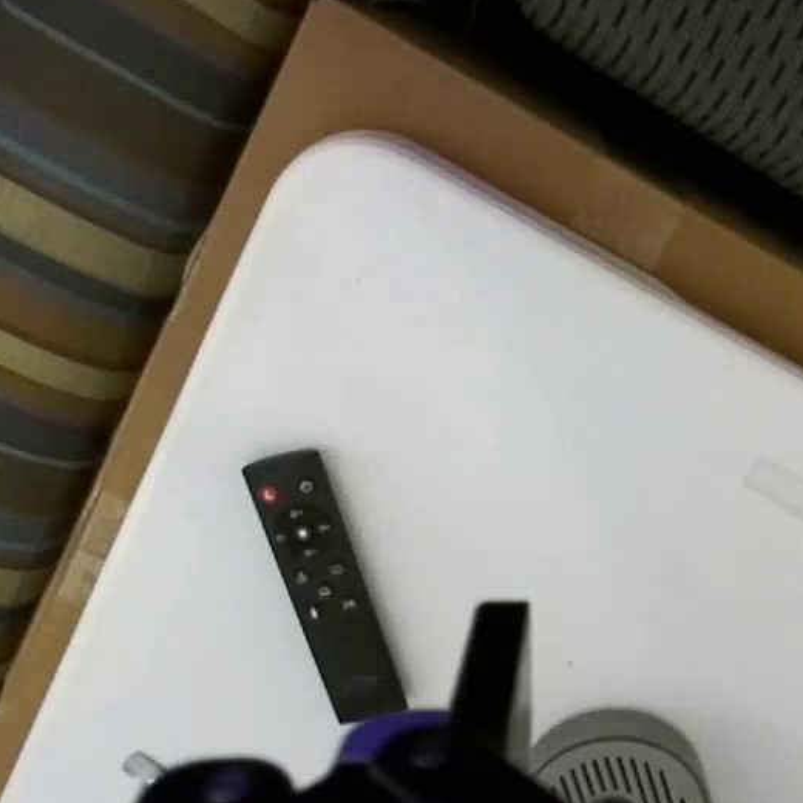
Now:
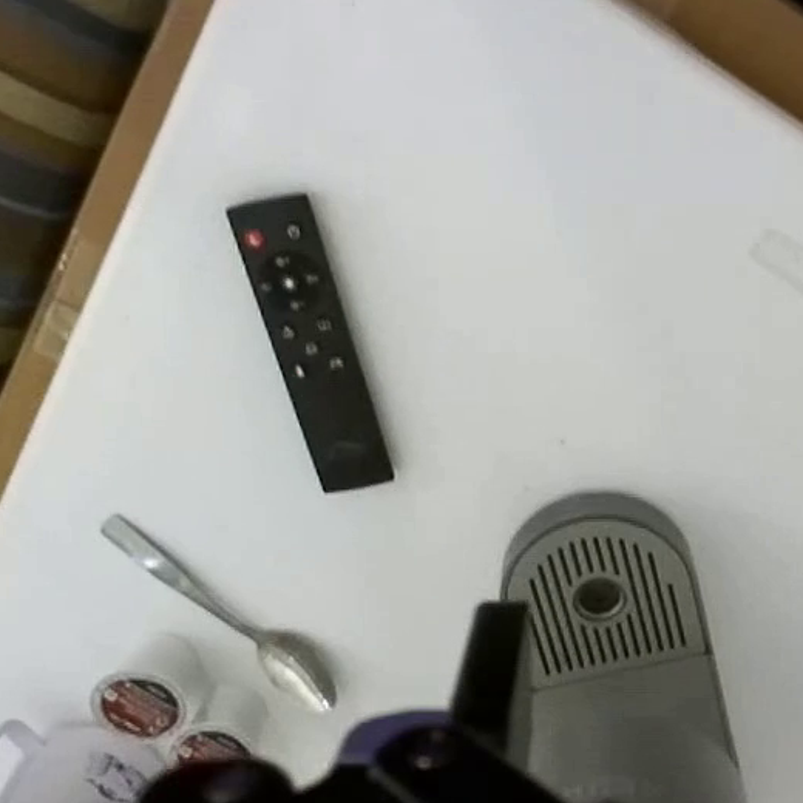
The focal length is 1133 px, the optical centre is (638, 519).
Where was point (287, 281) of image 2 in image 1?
[301, 532]
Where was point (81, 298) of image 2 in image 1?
[105, 548]
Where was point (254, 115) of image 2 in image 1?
[267, 381]
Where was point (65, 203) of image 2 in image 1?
[88, 454]
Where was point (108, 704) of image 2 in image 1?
out of view
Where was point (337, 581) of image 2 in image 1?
out of view
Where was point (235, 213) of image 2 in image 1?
[250, 471]
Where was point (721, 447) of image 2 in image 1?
[725, 660]
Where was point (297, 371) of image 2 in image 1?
[311, 612]
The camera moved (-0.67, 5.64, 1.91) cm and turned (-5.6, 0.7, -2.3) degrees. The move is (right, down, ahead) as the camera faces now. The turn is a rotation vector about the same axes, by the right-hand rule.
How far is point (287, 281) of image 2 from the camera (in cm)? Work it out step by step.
Match in image 1: (301, 532)
Lens distortion: small
Without the rotation = (301, 532) rotated by (5.6, -0.7, 2.3) degrees = (286, 407)
Shift in y = 407 - 281 = 126 px
Pixels from centre = 407 - 519 = -112 px
Depth = (focal length * move down - pixels from centre * move ahead) / shift = (1133 * 5.64 - (-112) * 1.91) / 126 = (6390.12 - (-213.92)) / 126 = 6604.04 / 126 = 52.4 cm
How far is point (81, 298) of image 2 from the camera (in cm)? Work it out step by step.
Match in image 1: (105, 548)
Lens distortion: small
Without the rotation = (105, 548) rotated by (5.6, -0.7, 2.3) degrees = (88, 415)
Shift in y = 415 - 298 = 117 px
Pixels from centre = 415 - 519 = -104 px
Depth = (focal length * move down - pixels from centre * move ahead) / shift = (1133 * 5.64 - (-104) * 1.91) / 117 = (6390.12 - (-198.64)) / 117 = 6588.76 / 117 = 56.3 cm
